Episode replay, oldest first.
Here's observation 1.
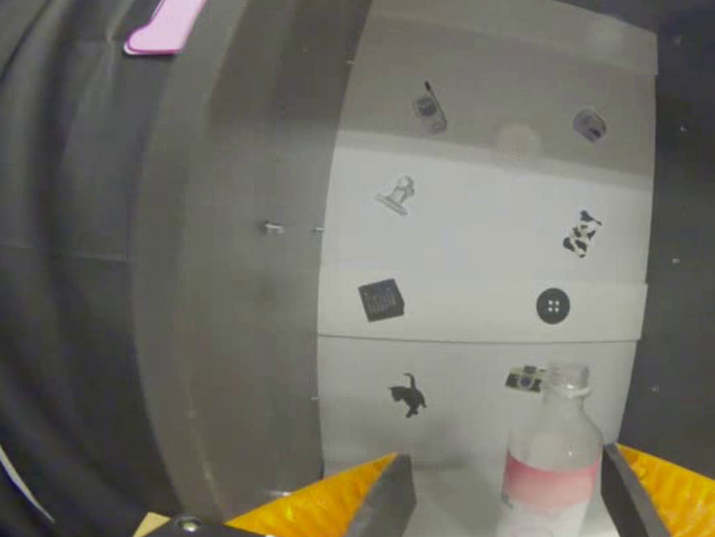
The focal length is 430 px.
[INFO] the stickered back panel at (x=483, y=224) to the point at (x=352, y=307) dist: 7 in.
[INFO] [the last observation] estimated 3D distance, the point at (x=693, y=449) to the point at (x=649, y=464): 14 in.
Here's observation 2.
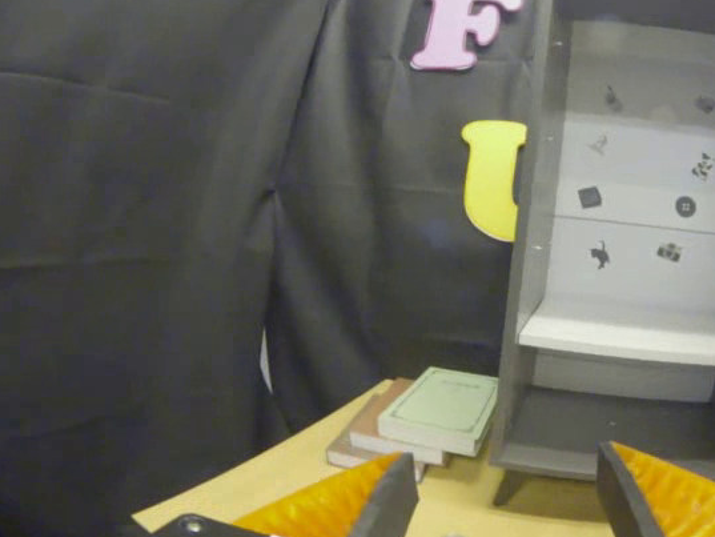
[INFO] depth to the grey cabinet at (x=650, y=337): 20 in.
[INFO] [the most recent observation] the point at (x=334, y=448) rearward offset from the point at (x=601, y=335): 10 in.
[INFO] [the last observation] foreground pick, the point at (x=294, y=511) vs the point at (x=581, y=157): The point at (x=294, y=511).
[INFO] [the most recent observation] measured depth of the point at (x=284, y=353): 54 in.
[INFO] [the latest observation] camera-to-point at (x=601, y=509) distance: 22 in.
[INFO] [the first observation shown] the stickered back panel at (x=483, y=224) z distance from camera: 18 in.
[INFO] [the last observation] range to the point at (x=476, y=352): 43 in.
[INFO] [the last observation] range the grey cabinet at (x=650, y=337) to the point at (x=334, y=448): 25 in.
